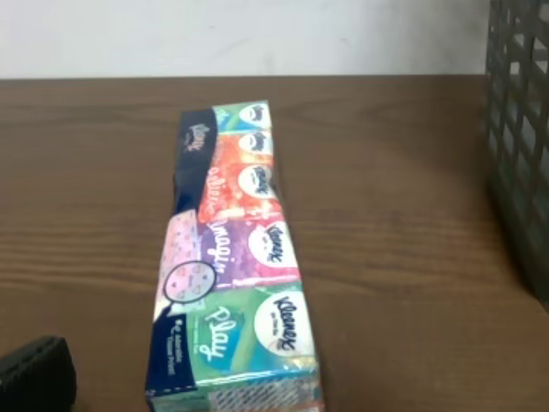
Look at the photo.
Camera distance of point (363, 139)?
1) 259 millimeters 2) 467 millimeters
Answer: 2
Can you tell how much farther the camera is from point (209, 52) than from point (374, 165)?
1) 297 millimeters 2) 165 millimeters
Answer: 2
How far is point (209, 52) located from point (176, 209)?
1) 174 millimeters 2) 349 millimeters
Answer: 2
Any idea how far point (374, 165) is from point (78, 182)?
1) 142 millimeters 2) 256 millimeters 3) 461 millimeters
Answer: 2
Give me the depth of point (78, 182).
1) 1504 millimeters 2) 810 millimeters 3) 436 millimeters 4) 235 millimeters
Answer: 3
